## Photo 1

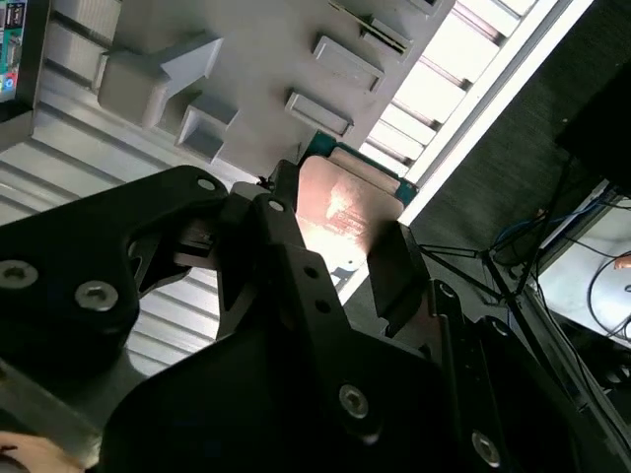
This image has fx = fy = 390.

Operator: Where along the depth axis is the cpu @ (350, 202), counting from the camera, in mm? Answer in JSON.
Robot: {"result_mm": 146}
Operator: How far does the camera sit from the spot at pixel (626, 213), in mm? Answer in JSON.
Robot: {"result_mm": 1155}
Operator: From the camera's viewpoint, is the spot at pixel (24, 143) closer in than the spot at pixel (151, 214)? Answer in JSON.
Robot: {"result": false}
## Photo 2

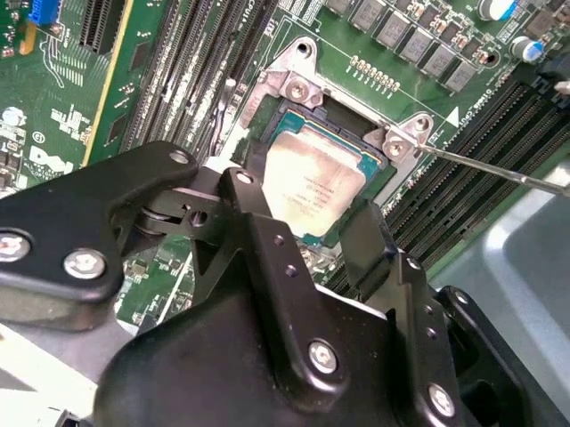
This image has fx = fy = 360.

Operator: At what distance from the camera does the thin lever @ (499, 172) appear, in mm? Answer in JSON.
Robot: {"result_mm": 103}
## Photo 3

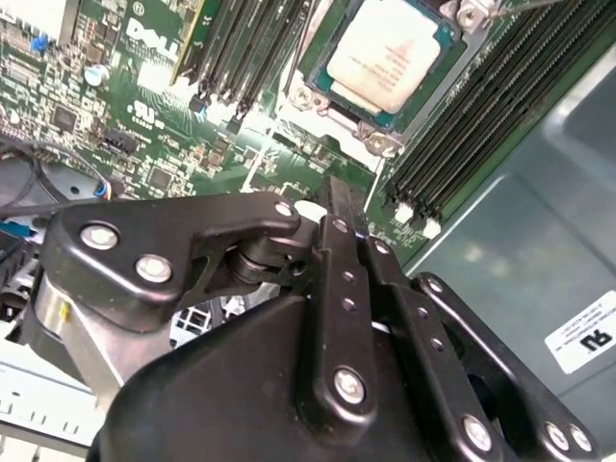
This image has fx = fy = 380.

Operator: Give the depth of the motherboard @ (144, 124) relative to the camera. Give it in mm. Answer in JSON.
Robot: {"result_mm": 209}
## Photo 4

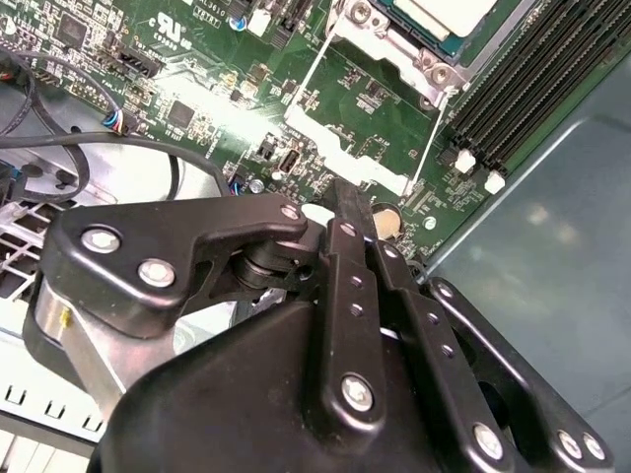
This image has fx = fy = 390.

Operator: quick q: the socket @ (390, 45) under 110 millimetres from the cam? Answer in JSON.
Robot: {"result": false}
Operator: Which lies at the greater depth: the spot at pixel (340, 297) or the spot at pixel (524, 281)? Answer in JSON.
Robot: {"result": "spot at pixel (524, 281)"}
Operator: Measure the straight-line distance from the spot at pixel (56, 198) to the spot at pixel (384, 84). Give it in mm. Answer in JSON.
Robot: {"result_mm": 185}
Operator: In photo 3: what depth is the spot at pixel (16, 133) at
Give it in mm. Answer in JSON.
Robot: {"result_mm": 214}
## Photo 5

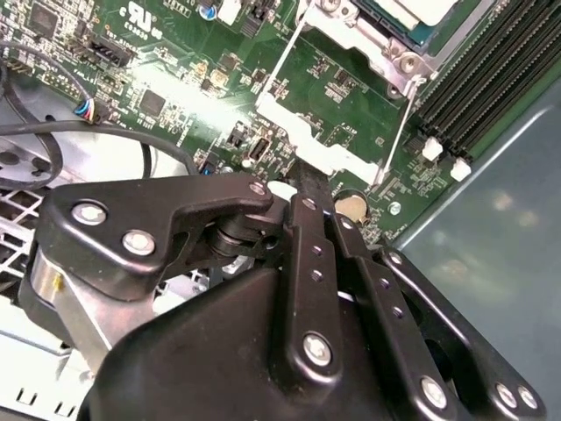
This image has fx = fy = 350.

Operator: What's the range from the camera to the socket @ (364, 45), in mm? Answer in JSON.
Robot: {"result_mm": 157}
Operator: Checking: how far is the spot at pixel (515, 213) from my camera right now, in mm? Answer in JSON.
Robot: {"result_mm": 178}
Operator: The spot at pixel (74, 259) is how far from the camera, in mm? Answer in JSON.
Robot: {"result_mm": 66}
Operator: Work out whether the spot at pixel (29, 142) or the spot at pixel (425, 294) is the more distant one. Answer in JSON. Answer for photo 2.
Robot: {"result": "spot at pixel (29, 142)"}
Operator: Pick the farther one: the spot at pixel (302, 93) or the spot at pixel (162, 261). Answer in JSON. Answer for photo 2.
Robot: {"result": "spot at pixel (162, 261)"}
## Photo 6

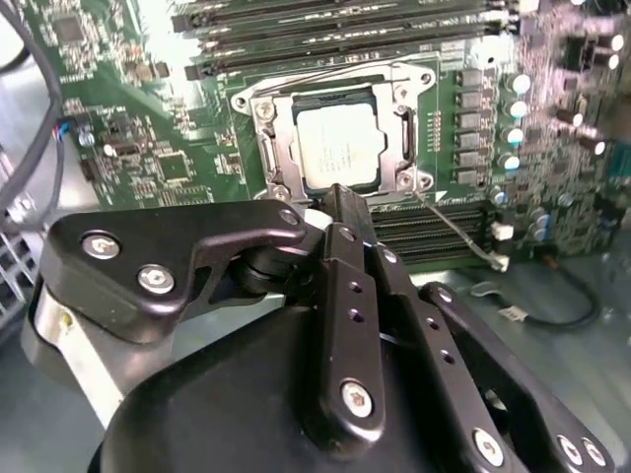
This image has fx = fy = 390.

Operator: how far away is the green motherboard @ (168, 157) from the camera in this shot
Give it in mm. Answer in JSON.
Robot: {"result_mm": 216}
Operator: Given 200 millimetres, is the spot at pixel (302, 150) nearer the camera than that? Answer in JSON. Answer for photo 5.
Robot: {"result": true}
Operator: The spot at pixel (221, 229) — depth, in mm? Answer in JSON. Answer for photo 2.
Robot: {"result_mm": 106}
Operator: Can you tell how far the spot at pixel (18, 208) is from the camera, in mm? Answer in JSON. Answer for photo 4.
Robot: {"result_mm": 202}
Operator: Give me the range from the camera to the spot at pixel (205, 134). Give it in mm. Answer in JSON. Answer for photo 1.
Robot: {"result_mm": 343}
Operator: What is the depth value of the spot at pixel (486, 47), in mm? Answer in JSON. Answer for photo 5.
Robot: {"result_mm": 161}
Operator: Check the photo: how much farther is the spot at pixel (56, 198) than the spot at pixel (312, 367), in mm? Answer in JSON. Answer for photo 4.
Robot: {"result_mm": 144}
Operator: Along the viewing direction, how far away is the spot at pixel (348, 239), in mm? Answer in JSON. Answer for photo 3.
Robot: {"result_mm": 117}
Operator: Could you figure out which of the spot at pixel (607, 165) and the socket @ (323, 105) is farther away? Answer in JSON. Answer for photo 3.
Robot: {"result": "socket @ (323, 105)"}
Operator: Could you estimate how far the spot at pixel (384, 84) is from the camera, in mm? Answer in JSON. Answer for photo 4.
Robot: {"result_mm": 189}
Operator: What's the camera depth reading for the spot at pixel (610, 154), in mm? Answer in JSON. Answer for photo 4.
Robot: {"result_mm": 163}
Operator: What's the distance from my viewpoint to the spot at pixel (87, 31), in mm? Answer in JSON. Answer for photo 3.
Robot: {"result_mm": 183}
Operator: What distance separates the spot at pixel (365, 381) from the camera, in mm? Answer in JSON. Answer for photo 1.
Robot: {"result_mm": 66}
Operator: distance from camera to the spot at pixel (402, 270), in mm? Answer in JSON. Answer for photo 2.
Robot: {"result_mm": 110}
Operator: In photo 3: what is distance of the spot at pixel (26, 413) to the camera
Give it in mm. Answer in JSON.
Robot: {"result_mm": 220}
